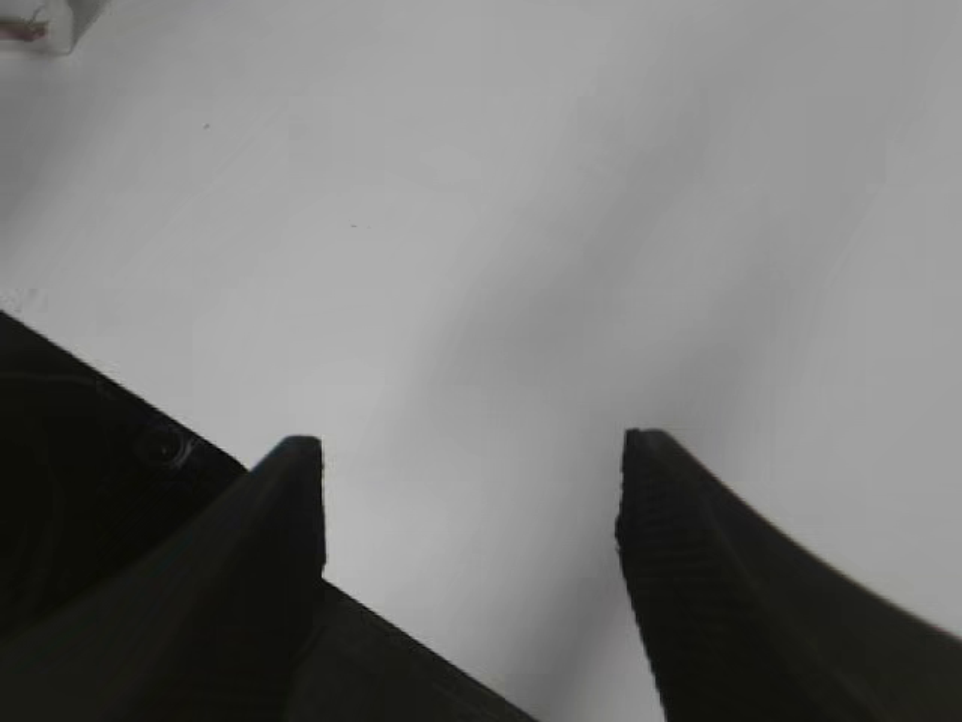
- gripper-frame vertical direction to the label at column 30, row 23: up
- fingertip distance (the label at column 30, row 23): 0.397 m
